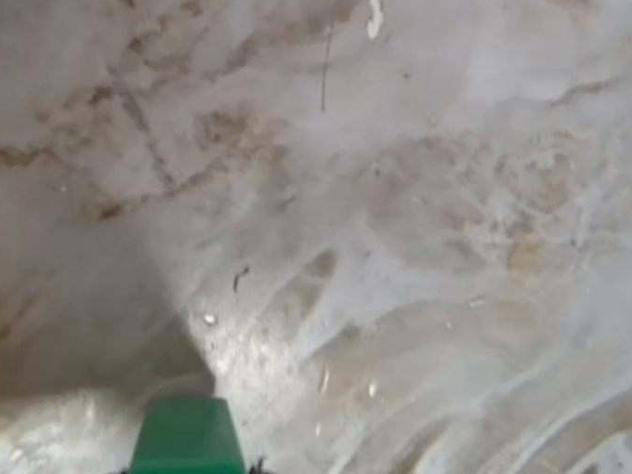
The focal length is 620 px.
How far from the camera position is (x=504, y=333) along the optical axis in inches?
5.91

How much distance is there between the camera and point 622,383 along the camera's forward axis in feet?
0.560

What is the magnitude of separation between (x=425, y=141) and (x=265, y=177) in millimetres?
33

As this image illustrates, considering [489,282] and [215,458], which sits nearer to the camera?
[215,458]

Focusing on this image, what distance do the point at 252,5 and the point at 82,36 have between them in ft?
0.096

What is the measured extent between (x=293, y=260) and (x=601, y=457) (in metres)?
0.099

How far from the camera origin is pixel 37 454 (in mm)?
113

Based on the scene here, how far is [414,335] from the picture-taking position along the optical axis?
140 millimetres

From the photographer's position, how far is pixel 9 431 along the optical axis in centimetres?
10.9

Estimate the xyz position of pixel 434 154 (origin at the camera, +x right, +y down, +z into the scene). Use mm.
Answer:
(22, -16, 128)

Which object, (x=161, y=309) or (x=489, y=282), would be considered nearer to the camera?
(x=161, y=309)

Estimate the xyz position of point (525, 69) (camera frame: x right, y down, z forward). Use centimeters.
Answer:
(4.0, -3.2, 13.1)

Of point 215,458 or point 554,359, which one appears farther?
point 554,359

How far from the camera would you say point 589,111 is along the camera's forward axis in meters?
0.141

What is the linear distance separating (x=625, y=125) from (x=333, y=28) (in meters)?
0.071

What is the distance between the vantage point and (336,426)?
14.0 centimetres

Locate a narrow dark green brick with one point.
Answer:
[184, 433]

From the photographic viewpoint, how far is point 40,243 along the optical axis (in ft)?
0.331
